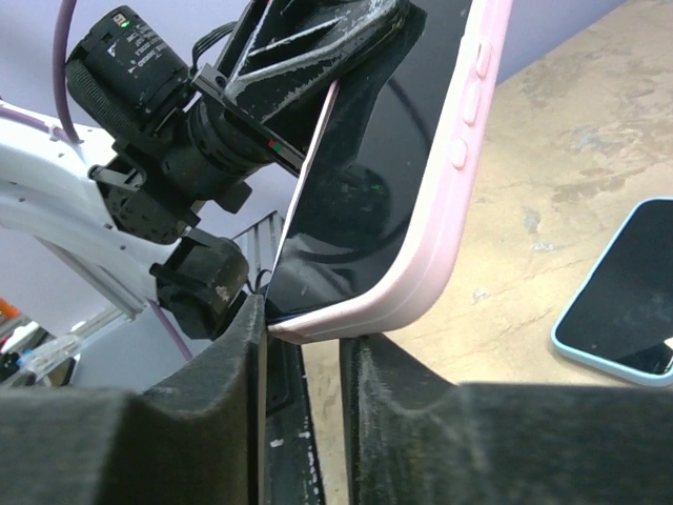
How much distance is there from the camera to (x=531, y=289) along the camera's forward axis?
0.375 meters

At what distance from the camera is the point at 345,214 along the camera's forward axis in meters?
0.122

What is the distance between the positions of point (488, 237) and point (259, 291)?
286 millimetres

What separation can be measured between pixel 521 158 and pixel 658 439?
1.705 ft

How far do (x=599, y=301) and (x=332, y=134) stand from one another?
260 mm

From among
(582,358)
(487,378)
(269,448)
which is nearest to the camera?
(582,358)

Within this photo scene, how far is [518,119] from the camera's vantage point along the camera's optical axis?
0.565 metres

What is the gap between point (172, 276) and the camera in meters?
0.404

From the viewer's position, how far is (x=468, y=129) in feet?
0.336

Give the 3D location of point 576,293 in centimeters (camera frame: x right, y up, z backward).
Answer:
(17.2, -2.9, -33.5)

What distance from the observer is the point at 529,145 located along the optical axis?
0.515m

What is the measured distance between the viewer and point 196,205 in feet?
1.087

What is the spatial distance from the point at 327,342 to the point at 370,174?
0.359m

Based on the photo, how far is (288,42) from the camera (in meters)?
0.190

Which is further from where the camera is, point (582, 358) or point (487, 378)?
point (487, 378)

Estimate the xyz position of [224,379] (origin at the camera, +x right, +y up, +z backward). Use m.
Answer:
(-0.020, -0.023, -0.080)

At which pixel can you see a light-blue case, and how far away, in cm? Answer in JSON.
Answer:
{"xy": [657, 289], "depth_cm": 30.6}

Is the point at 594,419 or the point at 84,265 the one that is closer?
the point at 594,419
